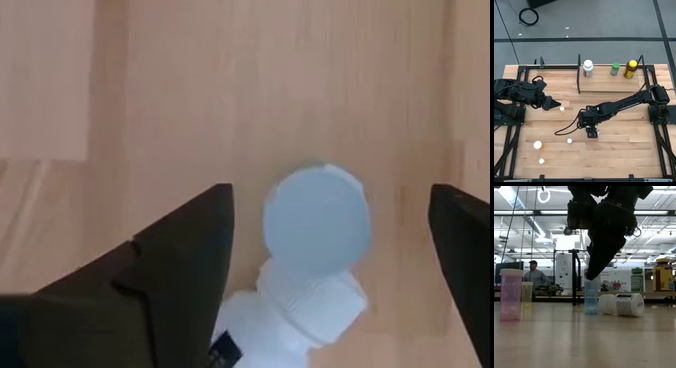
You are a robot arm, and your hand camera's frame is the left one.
in-plane offset from the gripper axis to the pale blue vial near x=315, y=219 (cm; use signs: + is left and down):
+0.5, +0.2
the pale blue vial near x=315, y=219 camera distance (cm):
10.5
